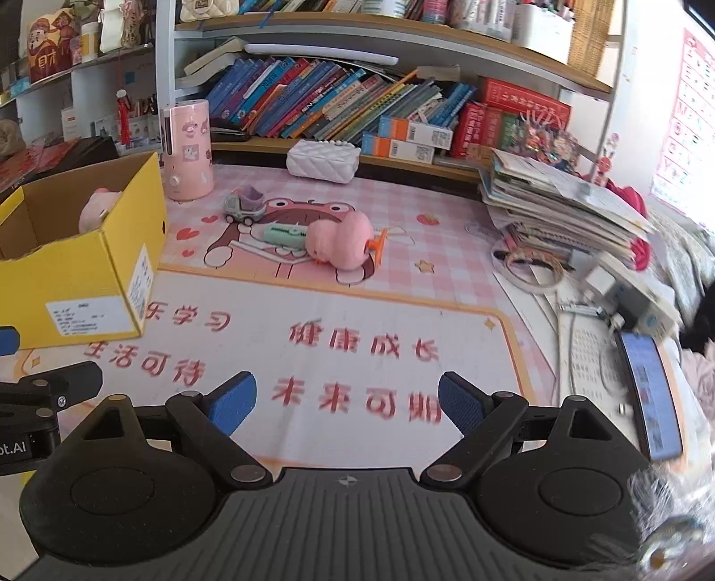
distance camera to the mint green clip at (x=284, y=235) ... 40 cm.
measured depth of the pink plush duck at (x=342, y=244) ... 35 cm.
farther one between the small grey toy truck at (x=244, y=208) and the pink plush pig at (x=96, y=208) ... The small grey toy truck.
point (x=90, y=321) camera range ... 24 cm.
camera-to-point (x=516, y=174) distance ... 41 cm.
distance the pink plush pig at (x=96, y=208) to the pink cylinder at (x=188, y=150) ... 22 cm.
